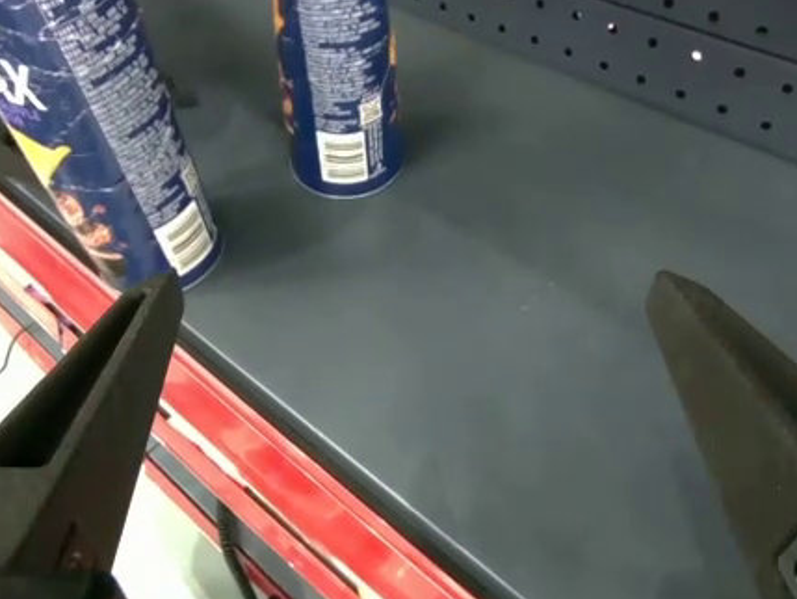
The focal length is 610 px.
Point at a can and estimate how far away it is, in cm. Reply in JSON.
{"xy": [43, 30], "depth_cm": 19.0}
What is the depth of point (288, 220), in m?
0.328
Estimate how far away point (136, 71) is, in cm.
22.1
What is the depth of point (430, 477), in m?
0.239
